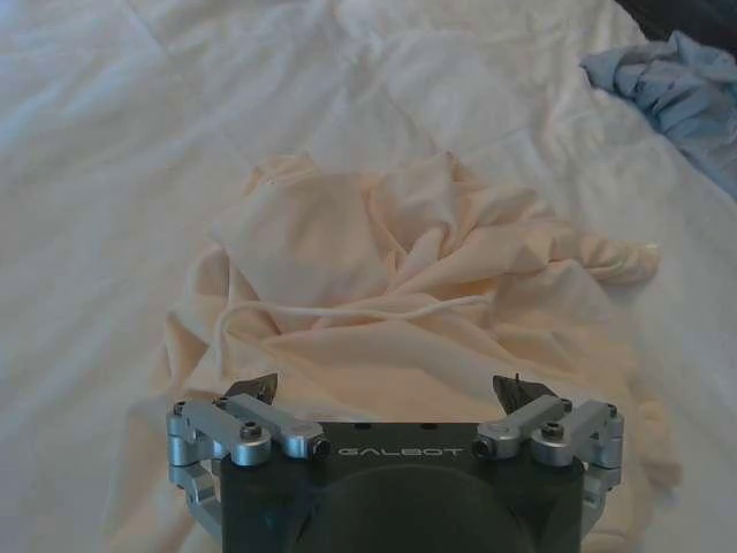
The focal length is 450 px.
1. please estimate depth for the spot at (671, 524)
310 mm.
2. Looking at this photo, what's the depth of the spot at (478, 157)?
503 mm.
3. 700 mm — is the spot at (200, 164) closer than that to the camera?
Yes.
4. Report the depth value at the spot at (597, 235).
502 mm.
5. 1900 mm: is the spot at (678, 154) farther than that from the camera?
No.
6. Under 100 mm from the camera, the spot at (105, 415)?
No.
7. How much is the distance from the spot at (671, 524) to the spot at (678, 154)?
709 mm.
